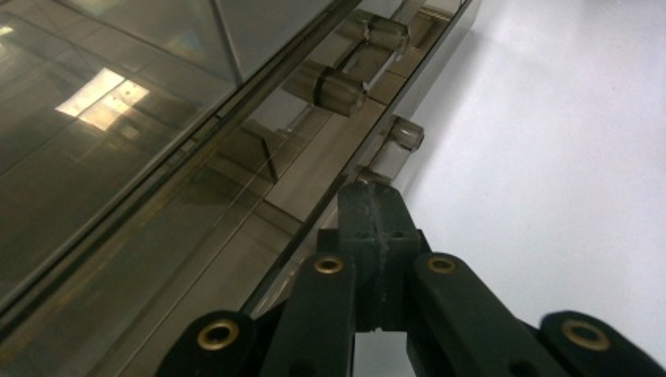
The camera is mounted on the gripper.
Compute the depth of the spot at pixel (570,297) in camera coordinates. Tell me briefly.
The spot at pixel (570,297) sits 11.3 cm from the camera.
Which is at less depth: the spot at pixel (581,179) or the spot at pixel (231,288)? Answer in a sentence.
From the camera's viewpoint, the closer of the spot at pixel (581,179) and the spot at pixel (231,288) is the spot at pixel (231,288).
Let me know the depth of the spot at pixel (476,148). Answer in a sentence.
The spot at pixel (476,148) appears at a camera distance of 14.3 cm.
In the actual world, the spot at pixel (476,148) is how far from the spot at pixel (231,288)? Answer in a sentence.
As the crow flies, the spot at pixel (476,148) to the spot at pixel (231,288) is 11.0 cm.
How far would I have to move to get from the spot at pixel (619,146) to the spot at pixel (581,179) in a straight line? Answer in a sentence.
As the crow flies, the spot at pixel (619,146) to the spot at pixel (581,179) is 2.8 cm.
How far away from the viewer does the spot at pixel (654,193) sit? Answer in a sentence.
The z-distance from the camera to the spot at pixel (654,193) is 13.4 cm.
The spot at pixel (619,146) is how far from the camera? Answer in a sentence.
In this image, the depth of the spot at pixel (619,146) is roughly 14.5 cm.
